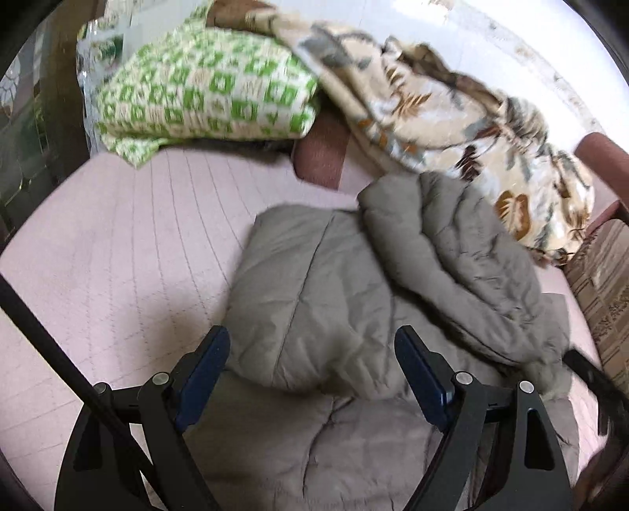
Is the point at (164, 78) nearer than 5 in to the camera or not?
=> no
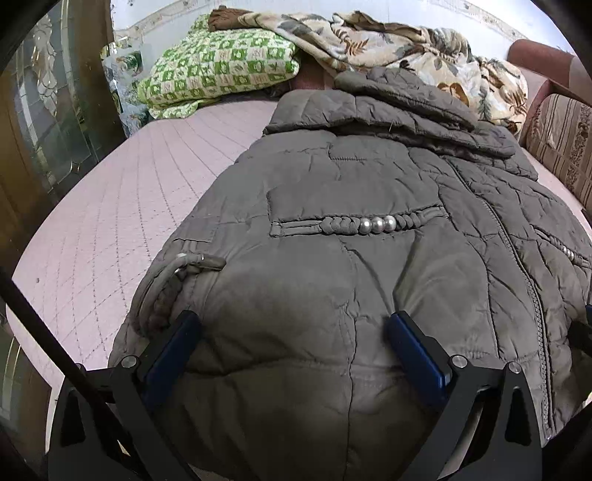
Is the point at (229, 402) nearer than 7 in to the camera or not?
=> yes
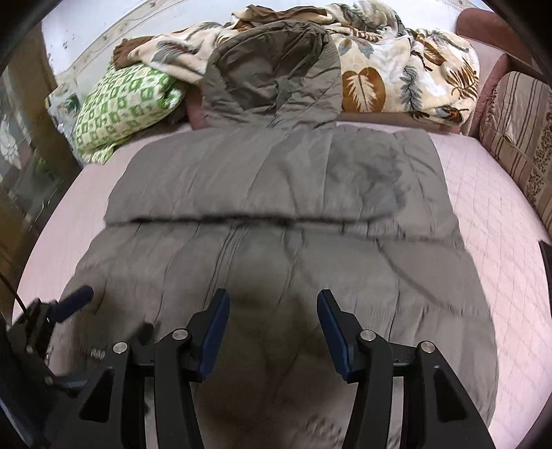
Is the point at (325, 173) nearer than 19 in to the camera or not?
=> yes
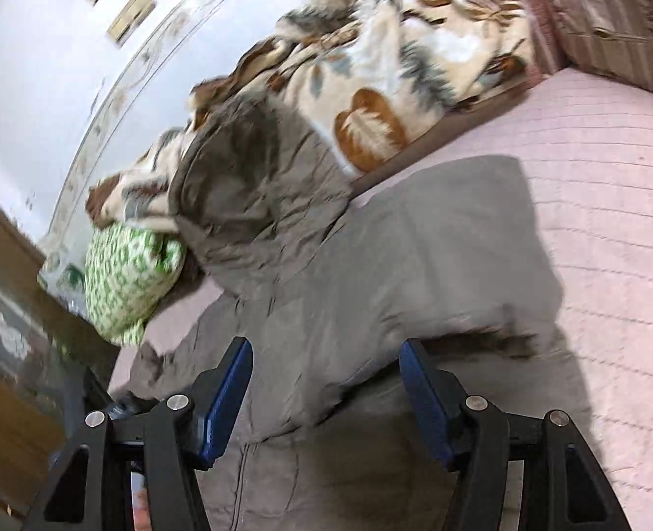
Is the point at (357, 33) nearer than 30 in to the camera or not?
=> yes
